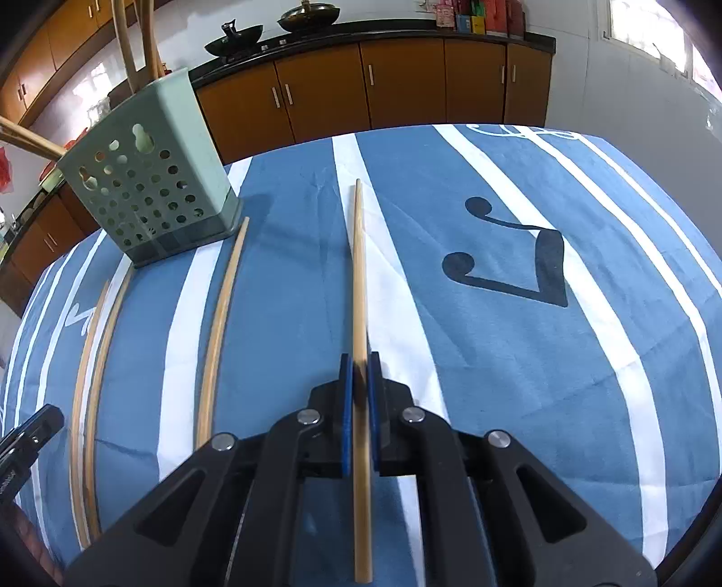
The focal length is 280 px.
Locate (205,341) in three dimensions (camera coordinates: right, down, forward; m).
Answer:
(-0.095, 0.029, 0.149)

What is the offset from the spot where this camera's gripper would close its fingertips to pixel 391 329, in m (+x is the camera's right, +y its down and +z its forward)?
(0.015, -0.019, 0.010)

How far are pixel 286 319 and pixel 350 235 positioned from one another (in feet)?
0.239

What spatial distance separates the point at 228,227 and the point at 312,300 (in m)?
0.111

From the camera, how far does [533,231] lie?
17.0 centimetres

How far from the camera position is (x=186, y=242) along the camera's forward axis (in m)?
0.203

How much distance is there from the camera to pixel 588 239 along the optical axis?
0.160 metres

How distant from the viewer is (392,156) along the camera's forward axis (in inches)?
9.99

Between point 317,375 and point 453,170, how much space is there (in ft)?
0.692

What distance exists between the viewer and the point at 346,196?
21.7 centimetres

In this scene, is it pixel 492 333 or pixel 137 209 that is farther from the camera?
pixel 137 209

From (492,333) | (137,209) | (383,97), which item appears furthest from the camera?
(383,97)

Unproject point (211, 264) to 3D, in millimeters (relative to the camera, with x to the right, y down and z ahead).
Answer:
(-114, -23, 191)

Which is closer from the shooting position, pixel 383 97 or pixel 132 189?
pixel 132 189

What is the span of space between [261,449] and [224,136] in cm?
138.7

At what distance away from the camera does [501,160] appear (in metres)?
0.238

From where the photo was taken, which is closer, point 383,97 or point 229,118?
point 229,118

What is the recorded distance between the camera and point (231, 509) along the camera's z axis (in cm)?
4.5

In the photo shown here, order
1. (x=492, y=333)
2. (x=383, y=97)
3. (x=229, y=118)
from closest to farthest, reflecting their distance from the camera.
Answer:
(x=492, y=333) → (x=229, y=118) → (x=383, y=97)

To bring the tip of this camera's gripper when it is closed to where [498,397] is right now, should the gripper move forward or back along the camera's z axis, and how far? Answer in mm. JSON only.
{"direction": "back", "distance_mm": 19}

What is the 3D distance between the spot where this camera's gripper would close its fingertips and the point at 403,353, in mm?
22

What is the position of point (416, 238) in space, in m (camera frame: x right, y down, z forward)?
(0.037, -0.037, 0.177)

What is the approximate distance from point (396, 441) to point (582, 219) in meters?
0.234

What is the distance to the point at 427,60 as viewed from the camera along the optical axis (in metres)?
0.923

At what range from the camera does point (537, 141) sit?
0.272 metres

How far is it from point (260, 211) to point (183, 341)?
12.7 centimetres

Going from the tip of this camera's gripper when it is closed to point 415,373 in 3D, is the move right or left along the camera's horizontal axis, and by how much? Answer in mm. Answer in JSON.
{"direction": "right", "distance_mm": 25}
